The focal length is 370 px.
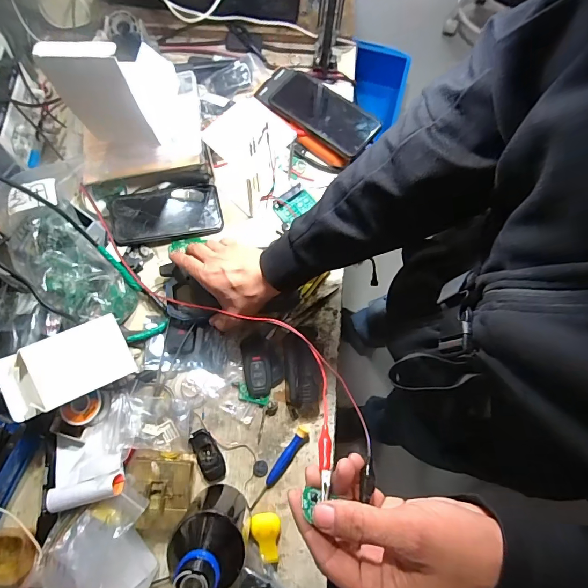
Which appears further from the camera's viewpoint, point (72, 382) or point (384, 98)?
point (384, 98)

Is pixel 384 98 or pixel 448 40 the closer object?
pixel 384 98

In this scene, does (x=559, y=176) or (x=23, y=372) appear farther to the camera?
(x=23, y=372)

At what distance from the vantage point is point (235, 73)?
600 millimetres

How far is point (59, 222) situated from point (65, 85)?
0.516ft

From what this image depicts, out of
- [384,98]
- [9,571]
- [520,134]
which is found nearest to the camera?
[520,134]

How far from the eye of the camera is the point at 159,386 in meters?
0.502

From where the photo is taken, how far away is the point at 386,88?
145.6 cm

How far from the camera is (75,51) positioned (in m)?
0.385

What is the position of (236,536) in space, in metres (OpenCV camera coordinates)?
(-0.060, 0.249, 0.365)

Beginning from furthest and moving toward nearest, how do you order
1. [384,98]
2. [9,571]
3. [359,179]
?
[384,98]
[9,571]
[359,179]

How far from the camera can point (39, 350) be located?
0.422m

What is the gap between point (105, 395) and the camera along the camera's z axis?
1.544 feet

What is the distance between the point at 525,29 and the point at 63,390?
1.743 feet

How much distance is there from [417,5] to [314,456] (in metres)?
1.910

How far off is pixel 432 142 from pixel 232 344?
1.147ft

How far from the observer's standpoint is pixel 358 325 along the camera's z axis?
43.97 inches

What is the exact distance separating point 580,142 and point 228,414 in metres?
0.450

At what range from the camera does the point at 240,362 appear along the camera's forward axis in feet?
1.701

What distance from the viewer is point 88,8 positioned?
0.603 m

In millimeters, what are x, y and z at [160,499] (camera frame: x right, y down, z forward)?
(-170, 259, 443)

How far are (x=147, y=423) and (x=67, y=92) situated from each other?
41.4cm

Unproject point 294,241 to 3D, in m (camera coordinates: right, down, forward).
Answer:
(-0.002, -0.055, 0.401)
